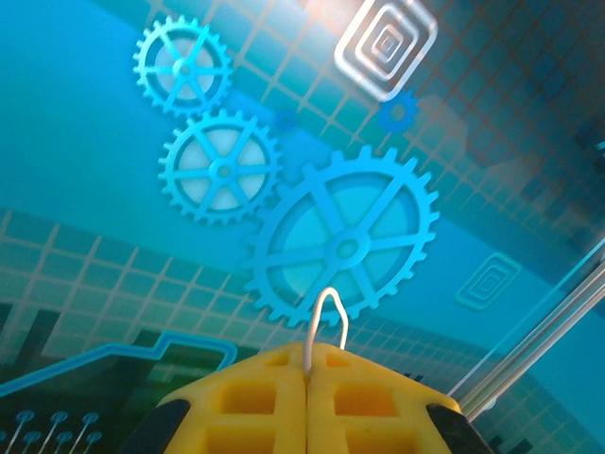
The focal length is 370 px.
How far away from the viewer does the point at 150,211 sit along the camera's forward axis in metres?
0.371

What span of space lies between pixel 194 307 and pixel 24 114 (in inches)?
10.49

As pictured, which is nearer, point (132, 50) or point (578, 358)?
point (132, 50)

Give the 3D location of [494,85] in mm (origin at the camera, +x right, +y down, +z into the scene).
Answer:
(230, -168, 436)

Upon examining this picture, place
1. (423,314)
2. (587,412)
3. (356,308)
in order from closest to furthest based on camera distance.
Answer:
1. (356,308)
2. (423,314)
3. (587,412)

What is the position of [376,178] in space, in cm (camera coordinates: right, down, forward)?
(9.1, -5.9, 45.0)

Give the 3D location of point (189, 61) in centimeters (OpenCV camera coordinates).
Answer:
(-9.7, -14.2, 31.3)

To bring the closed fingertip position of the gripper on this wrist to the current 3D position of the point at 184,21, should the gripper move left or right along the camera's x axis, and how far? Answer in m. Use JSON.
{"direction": "left", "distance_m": 0.097}

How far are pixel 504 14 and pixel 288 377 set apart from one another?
0.464 meters

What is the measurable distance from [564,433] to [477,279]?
0.404 metres

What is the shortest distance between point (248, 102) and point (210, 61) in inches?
1.92

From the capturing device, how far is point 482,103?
44.4 centimetres

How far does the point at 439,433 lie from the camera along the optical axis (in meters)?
0.055

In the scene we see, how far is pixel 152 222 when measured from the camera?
1.241 feet

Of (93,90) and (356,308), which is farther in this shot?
(356,308)

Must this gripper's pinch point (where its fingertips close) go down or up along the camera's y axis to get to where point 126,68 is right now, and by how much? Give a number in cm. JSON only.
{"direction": "up", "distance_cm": 16.4}

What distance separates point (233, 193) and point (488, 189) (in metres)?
0.371

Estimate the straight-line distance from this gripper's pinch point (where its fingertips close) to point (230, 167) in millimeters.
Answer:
308

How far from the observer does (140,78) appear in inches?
12.08

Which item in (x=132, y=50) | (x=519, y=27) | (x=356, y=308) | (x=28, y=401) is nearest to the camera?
(x=132, y=50)

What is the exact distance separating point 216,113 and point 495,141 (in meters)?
0.365

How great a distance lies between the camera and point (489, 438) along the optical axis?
0.835 meters

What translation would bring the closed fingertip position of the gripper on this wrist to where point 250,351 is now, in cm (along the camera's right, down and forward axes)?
(-7.7, 14.7, 44.1)

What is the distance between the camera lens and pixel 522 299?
0.734m

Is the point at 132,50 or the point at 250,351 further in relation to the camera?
the point at 250,351

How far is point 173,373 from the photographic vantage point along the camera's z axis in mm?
502

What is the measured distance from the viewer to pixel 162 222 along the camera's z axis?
1.253ft
